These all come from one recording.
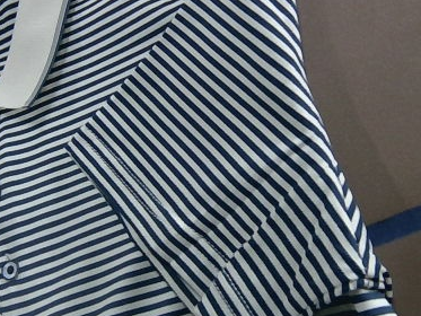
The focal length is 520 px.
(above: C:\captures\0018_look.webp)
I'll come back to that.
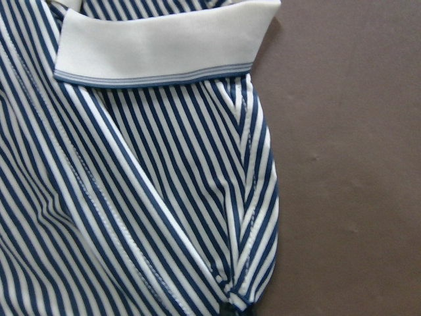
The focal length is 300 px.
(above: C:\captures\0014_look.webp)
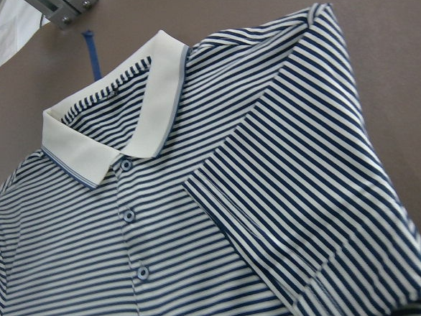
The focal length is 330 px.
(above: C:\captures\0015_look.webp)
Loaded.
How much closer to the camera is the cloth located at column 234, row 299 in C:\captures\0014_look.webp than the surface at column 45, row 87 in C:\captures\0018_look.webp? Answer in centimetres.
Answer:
17.9cm.
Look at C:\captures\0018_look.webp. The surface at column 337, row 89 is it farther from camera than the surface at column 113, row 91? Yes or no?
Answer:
No.
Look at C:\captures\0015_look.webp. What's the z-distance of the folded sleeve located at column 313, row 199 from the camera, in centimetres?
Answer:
22.9cm.
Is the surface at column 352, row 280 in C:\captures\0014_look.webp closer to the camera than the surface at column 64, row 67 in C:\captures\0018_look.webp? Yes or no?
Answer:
Yes.
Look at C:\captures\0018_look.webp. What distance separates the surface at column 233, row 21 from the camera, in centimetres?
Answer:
27.3cm.
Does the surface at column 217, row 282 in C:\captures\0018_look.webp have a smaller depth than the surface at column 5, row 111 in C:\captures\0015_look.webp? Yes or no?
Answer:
Yes.
